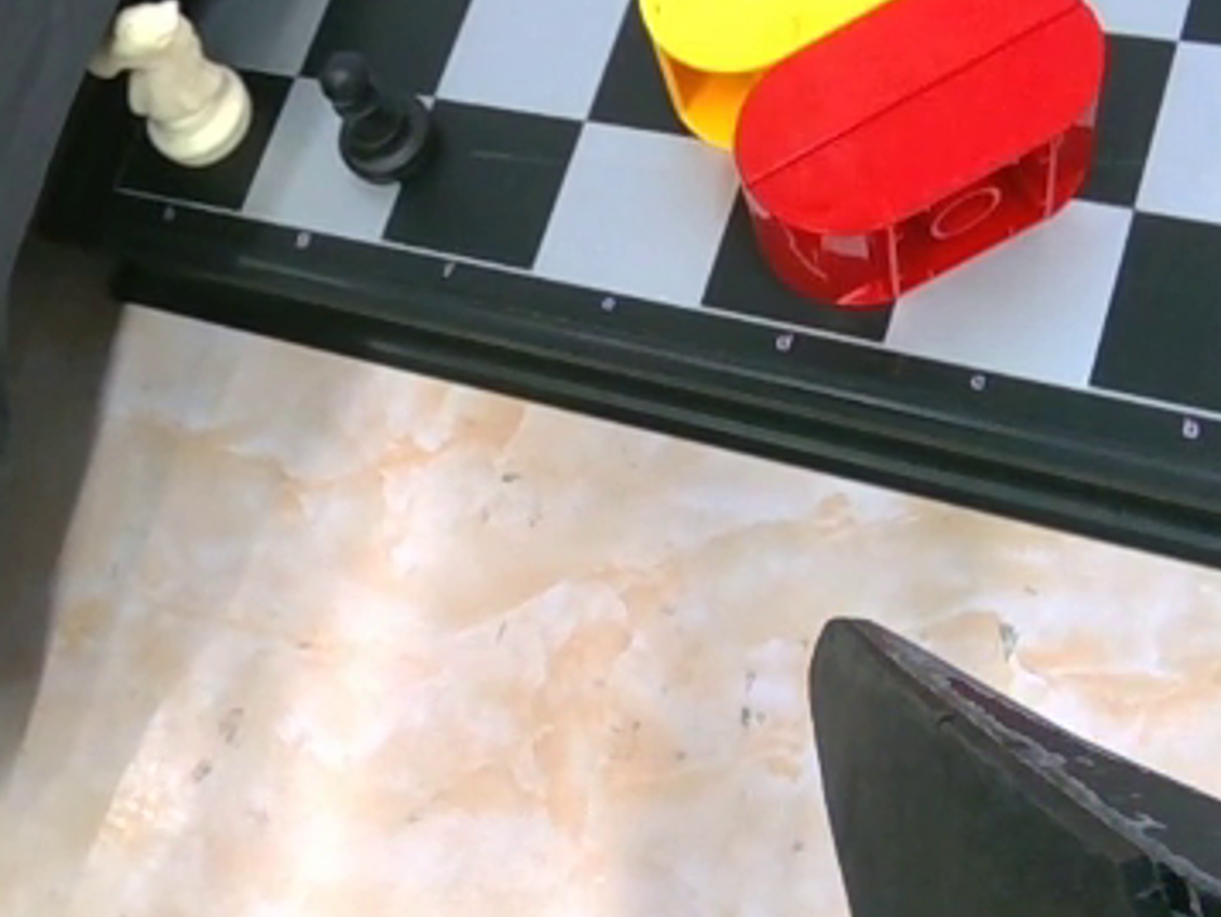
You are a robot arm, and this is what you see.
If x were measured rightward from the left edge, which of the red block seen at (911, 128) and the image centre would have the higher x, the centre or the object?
the object
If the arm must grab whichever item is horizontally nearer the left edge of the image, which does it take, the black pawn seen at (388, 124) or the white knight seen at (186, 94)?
the white knight
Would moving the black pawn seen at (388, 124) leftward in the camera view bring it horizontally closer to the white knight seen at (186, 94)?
yes
